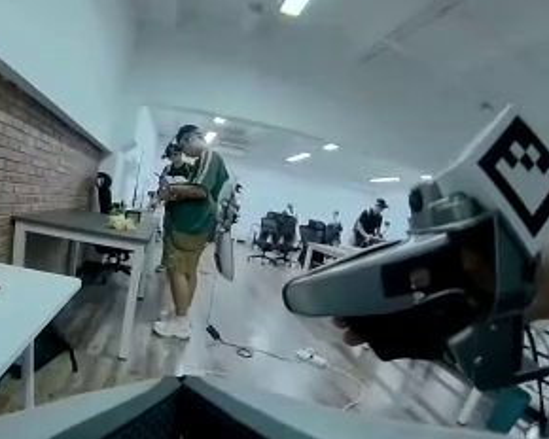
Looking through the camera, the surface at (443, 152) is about 4.5 m away.
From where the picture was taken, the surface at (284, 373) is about 1.8 m away.
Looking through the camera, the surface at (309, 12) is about 2.9 m away.
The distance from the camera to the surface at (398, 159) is 4.2 m.
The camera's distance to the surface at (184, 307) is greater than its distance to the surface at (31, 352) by 1.6 m.
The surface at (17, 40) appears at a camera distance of 0.8 m.
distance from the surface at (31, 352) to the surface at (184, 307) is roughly 1.6 m
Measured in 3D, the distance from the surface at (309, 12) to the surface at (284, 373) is 3.5 m.
